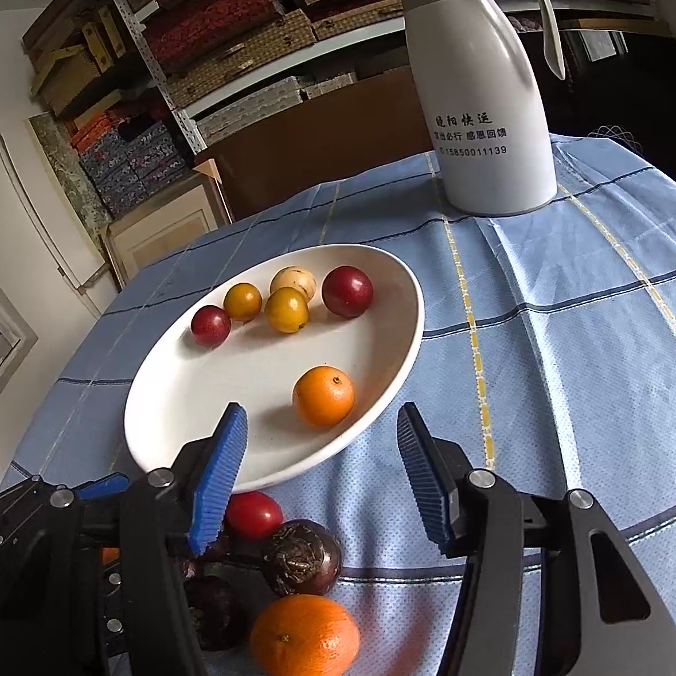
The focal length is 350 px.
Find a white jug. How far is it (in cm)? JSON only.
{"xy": [469, 61], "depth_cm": 24.1}
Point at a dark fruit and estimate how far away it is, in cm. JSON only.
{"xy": [300, 555], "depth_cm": 13.8}
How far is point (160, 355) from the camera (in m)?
0.319
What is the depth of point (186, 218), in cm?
120.8
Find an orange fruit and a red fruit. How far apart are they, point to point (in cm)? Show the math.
Orange fruit: at (322, 395), depth ≈ 19.5 cm
Red fruit: at (348, 291), depth ≈ 26.9 cm
Offset across the image ≈ 6.7 cm
Depth offset = 26.9 - 19.5 = 7.4 cm
Straight-line distance = √(offset across the image² + depth offset²) = √(6.7² + 7.4²) = 10.0 cm
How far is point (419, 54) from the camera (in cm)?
27.2
